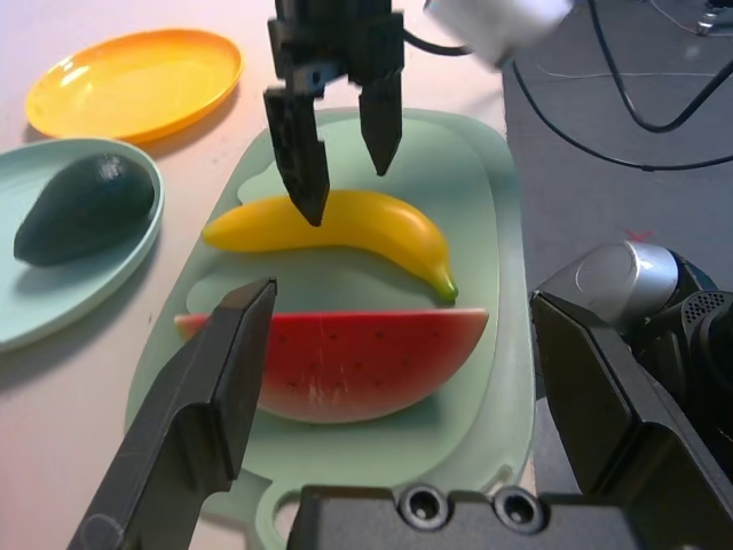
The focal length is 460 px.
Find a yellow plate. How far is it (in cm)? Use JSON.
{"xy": [133, 88], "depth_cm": 44.3}
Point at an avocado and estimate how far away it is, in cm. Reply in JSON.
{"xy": [95, 203], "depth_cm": 28.8}
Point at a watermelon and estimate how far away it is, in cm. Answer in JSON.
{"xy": [339, 367], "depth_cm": 19.0}
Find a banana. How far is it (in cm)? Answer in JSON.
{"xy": [368, 220], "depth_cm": 27.0}
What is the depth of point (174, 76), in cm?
44.8
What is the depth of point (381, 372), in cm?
19.1
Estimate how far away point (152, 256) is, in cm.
30.7
